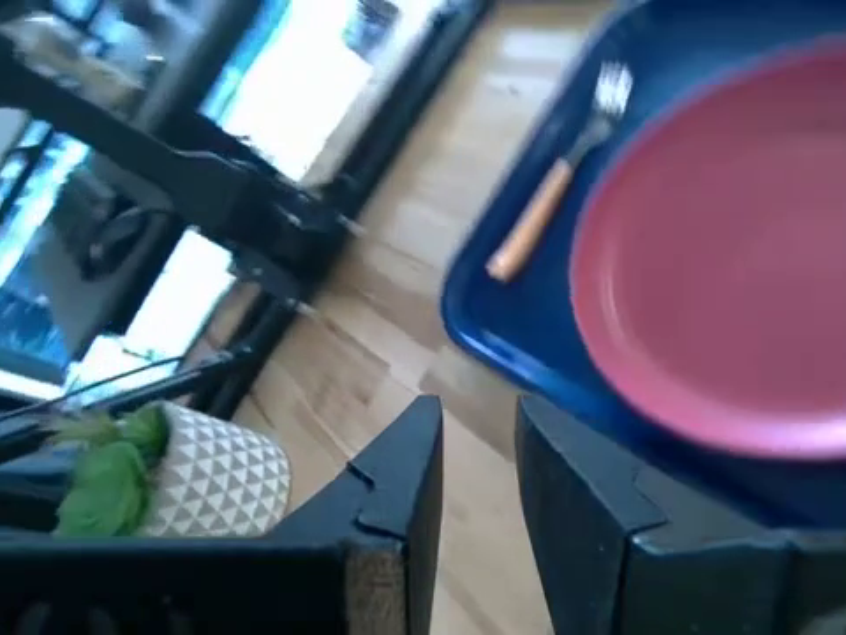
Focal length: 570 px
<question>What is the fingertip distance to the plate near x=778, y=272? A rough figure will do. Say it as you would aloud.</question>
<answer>twelve inches</answer>
